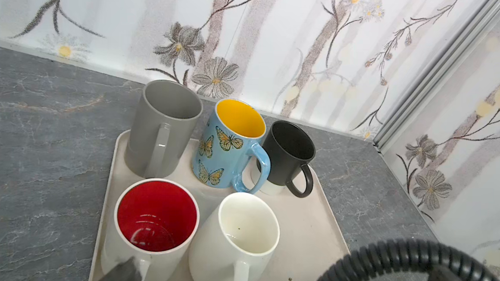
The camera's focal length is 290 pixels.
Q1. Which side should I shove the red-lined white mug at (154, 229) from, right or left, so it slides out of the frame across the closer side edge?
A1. Right

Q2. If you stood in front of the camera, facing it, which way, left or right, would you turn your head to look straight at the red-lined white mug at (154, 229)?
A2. Right

